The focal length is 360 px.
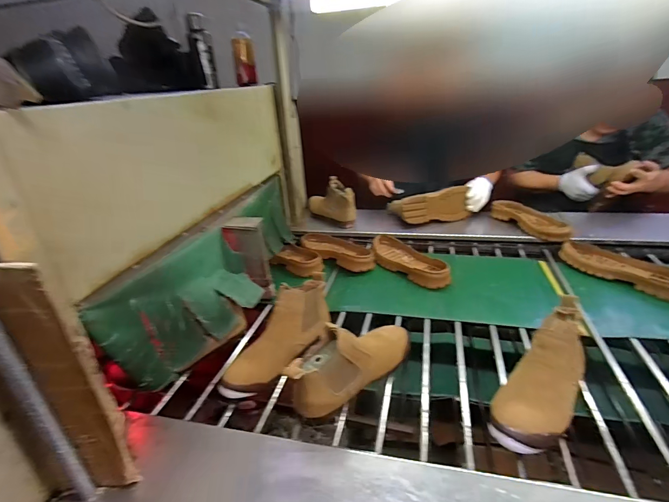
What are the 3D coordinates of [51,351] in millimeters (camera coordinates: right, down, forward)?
(-329, 117, 414)

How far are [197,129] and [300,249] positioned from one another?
52.8 cm

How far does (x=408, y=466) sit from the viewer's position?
1.671ft

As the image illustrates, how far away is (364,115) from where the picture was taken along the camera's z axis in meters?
1.52

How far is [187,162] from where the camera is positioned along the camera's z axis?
0.75 metres

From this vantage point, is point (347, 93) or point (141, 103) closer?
point (141, 103)

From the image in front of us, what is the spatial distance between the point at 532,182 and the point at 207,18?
1409 mm

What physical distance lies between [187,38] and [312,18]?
1.495 feet

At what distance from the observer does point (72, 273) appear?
515mm

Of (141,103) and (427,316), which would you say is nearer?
(141,103)

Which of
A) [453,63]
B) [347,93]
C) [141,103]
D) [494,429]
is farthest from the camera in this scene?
[347,93]

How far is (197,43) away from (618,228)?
161.9 cm

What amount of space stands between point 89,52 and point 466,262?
0.99 metres

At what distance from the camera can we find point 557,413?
0.56 meters

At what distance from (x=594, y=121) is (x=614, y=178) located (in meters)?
0.24

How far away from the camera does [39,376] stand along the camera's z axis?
426 mm

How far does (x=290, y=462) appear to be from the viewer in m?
0.54

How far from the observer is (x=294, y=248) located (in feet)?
3.90

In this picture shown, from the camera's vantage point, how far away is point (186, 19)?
43.92 inches

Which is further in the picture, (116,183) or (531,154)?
(531,154)

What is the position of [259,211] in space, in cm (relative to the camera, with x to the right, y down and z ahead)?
(-21.3, -11.2, 101.9)

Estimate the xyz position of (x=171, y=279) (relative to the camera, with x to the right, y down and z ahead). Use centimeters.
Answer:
(-32.6, 5.7, 71.4)

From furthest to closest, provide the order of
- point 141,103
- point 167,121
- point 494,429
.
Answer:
1. point 167,121
2. point 141,103
3. point 494,429
